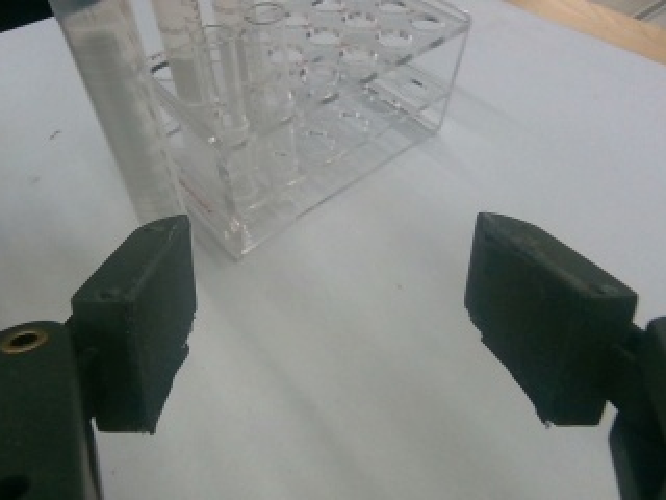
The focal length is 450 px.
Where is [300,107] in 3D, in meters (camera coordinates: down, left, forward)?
(-0.061, 0.014, 0.192)

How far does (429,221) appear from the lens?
24.4 cm

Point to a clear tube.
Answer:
[119,115]

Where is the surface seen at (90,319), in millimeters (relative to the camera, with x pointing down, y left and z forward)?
(11, 38, 68)

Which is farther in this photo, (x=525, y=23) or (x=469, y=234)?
(x=525, y=23)

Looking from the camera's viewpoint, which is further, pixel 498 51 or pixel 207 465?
pixel 498 51

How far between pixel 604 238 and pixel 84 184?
0.284 m

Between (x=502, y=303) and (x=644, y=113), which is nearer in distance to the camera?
(x=502, y=303)

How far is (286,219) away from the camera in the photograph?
0.238 meters

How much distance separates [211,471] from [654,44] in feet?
1.534

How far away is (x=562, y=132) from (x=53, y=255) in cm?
30.5

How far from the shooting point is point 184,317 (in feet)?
0.309

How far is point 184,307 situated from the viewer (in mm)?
94

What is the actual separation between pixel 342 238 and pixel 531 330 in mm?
157

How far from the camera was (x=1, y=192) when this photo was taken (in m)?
0.242

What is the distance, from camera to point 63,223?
0.759 feet

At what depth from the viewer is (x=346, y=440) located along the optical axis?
0.176 metres

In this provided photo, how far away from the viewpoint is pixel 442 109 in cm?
30.1
